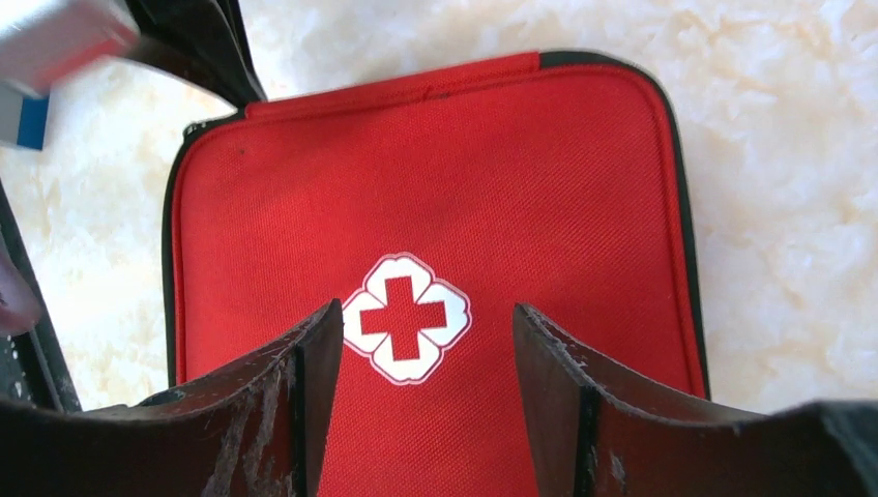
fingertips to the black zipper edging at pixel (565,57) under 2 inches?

no

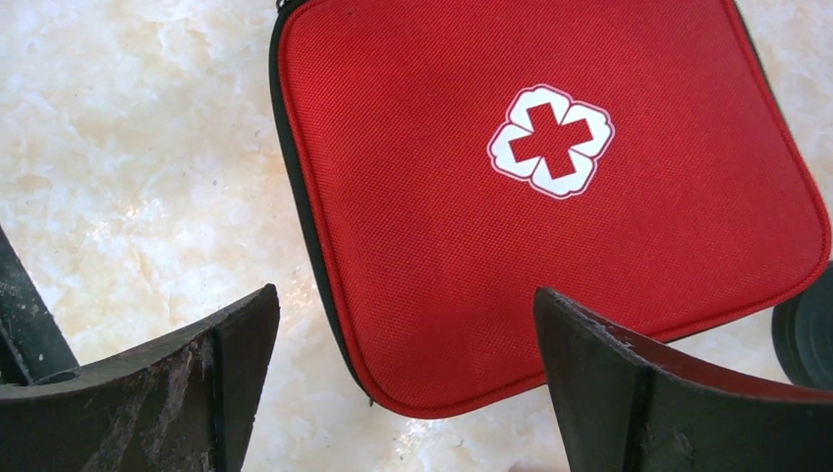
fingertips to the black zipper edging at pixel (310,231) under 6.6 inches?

yes

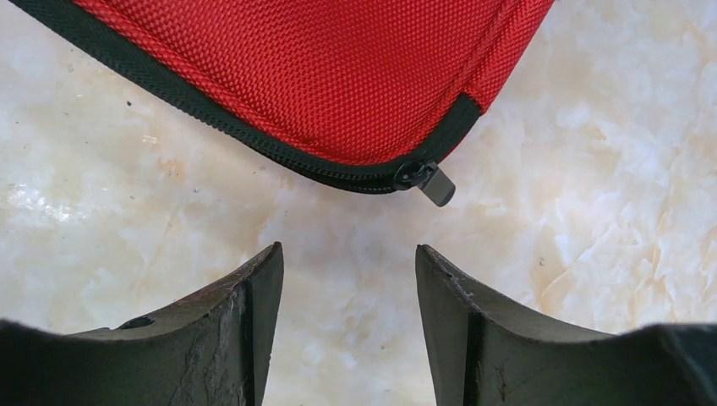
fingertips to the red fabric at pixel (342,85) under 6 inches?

yes

